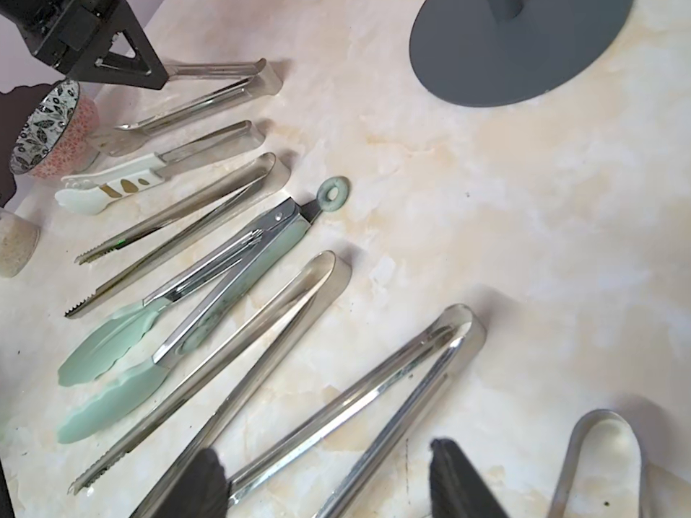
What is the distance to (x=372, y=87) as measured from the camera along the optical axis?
353 mm

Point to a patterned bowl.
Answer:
(51, 128)

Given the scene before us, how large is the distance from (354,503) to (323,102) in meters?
0.26

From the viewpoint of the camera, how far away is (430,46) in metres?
0.33

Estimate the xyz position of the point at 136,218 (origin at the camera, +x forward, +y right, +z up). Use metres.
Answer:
(0.455, -0.200, 0.038)

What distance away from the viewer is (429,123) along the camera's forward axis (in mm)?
313

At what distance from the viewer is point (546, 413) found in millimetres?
224

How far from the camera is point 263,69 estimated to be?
40.2 centimetres

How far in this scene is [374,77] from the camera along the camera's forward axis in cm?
35.5

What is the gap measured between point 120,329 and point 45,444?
0.12 m

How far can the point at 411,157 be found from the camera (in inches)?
12.22

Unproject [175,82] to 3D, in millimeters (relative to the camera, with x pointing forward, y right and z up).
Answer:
(513, -189, 184)

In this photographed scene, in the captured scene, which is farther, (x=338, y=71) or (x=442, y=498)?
(x=338, y=71)

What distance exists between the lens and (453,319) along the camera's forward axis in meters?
0.24

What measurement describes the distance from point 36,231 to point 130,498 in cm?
35.2

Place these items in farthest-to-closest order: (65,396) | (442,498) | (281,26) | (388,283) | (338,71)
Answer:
(281,26) → (65,396) → (338,71) → (388,283) → (442,498)

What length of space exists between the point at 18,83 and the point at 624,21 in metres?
0.68

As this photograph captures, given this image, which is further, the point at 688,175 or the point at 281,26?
the point at 281,26
